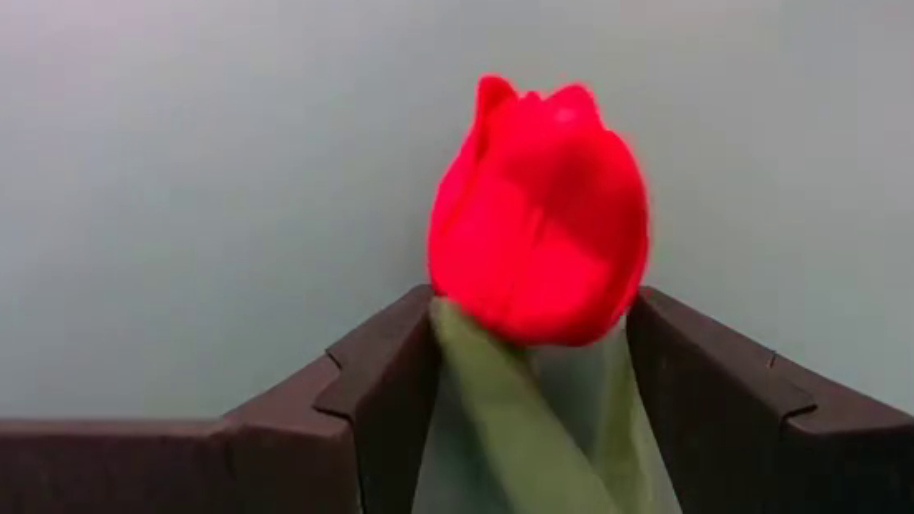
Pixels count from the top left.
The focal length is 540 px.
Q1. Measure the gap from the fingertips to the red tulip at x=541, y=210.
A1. 3.6 centimetres from the fingertips.

